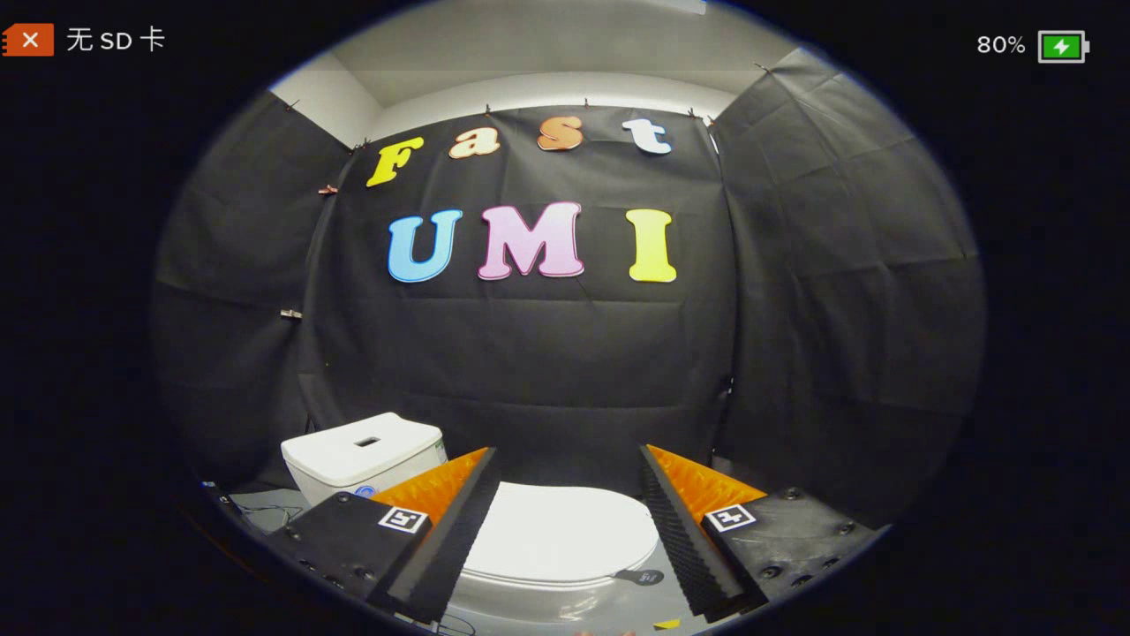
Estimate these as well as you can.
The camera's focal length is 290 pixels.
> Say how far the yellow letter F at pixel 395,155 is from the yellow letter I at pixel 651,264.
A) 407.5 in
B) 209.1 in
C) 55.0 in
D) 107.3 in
C
